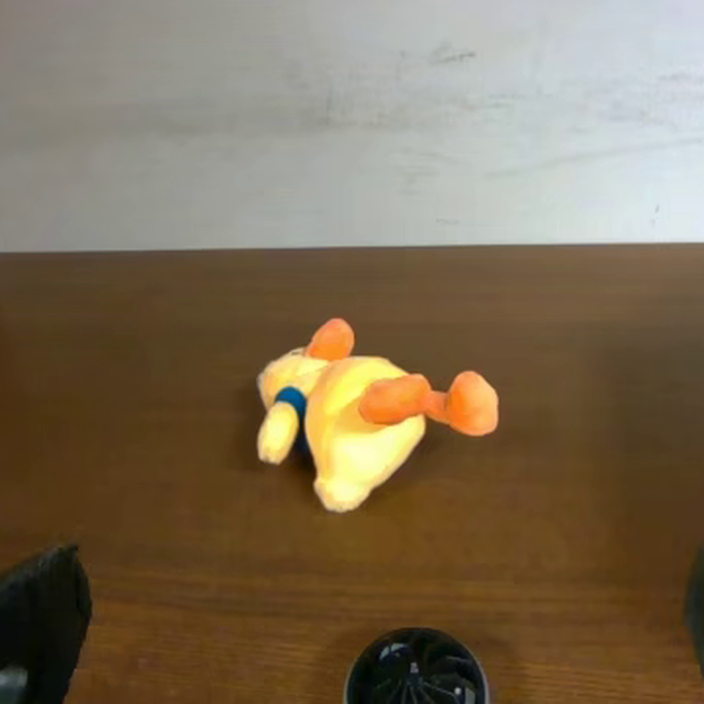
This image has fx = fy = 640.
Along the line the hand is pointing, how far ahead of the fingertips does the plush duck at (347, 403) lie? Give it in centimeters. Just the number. 20.4
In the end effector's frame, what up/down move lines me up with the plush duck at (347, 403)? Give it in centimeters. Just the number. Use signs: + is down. 9.1
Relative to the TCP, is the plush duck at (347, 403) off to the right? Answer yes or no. No
